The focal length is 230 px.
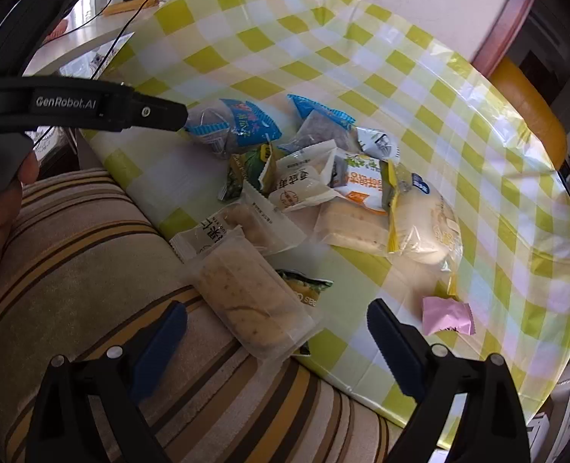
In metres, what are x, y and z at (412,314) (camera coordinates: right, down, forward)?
(0.114, 0.073, 0.177)

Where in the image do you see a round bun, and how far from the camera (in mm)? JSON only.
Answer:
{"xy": [427, 220], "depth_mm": 167}

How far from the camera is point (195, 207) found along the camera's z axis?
7.14 inches

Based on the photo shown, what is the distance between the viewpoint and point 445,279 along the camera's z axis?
0.176m

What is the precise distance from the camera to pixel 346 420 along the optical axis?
0.114 metres

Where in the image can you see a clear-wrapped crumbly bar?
(248,293)

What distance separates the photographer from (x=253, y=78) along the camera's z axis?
0.292m

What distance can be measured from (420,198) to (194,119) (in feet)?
0.673

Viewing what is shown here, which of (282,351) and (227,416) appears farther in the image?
(282,351)

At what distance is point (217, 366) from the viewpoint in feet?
0.344

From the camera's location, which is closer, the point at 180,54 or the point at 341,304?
the point at 341,304

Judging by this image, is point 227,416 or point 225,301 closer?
point 227,416

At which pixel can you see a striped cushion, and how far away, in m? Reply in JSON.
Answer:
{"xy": [88, 293], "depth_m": 0.090}

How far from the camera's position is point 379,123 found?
0.996 ft

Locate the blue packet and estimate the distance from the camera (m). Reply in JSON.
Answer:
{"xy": [237, 129], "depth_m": 0.187}

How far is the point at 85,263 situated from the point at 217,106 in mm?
166

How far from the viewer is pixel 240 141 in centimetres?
19.4

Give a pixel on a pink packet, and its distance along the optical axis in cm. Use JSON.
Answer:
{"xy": [446, 315], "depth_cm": 15.7}

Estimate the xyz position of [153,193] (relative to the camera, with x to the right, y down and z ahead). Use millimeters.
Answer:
(-113, -34, 179)

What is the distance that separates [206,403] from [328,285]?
10.9 centimetres

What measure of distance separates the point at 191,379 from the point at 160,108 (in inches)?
5.64

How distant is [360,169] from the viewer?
18.2cm
